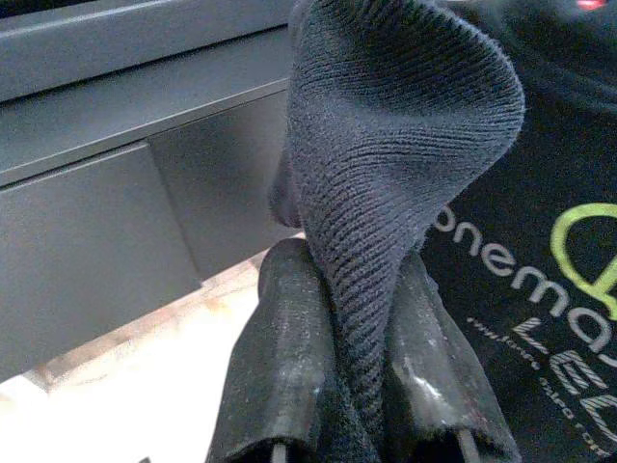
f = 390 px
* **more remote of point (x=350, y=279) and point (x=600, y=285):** Point (x=600, y=285)
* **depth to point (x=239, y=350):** 6.1 centimetres
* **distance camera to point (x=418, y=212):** 7.2 centimetres
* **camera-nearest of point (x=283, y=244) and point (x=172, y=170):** Point (x=283, y=244)
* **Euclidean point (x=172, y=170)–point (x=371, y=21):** 48.5 centimetres
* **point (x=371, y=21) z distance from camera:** 7.6 centimetres
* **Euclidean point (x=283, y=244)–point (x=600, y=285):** 26.0 centimetres
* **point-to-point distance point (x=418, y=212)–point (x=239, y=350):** 4.0 centimetres
